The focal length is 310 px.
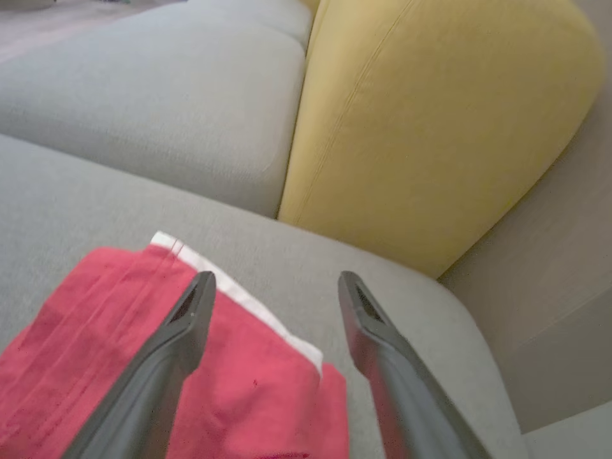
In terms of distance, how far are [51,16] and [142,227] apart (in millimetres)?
1750

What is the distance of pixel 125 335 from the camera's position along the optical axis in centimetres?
17.1

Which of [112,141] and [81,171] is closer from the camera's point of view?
[81,171]

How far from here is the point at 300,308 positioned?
278 mm

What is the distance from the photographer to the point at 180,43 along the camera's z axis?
2.138 feet

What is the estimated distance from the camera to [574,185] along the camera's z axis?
1.171 feet

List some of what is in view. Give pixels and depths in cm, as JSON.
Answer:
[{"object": "garment", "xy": [77, 349], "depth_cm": 15.9}]

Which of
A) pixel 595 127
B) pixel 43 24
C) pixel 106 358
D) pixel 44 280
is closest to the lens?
pixel 106 358

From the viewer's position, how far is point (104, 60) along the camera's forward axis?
490 millimetres

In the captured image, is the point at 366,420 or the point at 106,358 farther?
the point at 366,420

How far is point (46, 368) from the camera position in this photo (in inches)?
5.81

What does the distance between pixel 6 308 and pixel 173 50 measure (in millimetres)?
594

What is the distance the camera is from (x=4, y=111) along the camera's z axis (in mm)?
375

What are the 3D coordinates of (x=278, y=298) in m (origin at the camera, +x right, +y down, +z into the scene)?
(-0.024, 0.062, 0.275)

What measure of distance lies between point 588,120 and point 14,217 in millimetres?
545

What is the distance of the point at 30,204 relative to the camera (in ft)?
0.786

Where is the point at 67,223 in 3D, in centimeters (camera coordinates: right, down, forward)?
(-19.8, -0.6, 24.2)

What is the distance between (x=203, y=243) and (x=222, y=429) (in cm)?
16.7
